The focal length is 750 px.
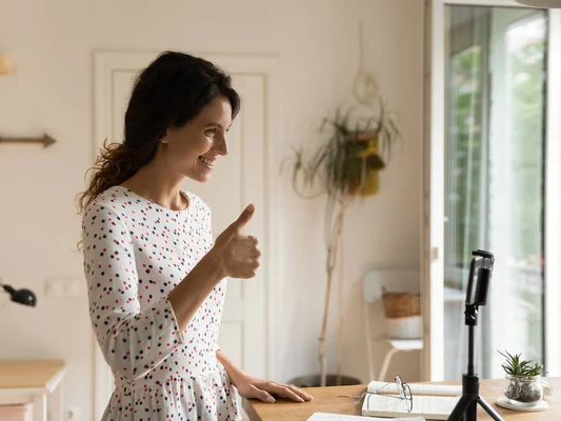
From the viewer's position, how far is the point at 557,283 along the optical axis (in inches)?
148

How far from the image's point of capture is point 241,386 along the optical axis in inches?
68.7

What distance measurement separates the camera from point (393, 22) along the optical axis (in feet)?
13.2

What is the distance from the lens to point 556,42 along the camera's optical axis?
369 centimetres

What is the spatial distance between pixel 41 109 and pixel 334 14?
1576mm

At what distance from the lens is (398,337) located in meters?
3.83

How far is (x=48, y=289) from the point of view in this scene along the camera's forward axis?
363 centimetres

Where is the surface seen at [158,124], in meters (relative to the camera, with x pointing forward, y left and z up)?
(1.53, 0.25, 0.18)

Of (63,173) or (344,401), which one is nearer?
(344,401)

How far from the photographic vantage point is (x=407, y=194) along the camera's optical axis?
4.07m

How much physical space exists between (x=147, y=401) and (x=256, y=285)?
234cm

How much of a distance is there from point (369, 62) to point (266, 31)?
1.91ft

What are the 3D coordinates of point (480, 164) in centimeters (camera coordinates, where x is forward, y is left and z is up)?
(367, -98, 22)

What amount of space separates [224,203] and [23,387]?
51.8 inches

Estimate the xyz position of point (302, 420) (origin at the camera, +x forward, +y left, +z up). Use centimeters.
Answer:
(161, -5, -45)

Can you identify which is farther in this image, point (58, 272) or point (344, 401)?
point (58, 272)

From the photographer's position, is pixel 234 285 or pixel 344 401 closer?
pixel 344 401

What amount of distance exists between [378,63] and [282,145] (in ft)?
2.26

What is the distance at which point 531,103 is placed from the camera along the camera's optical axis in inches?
146

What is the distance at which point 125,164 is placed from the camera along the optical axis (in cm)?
164

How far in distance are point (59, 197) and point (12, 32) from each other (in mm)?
829
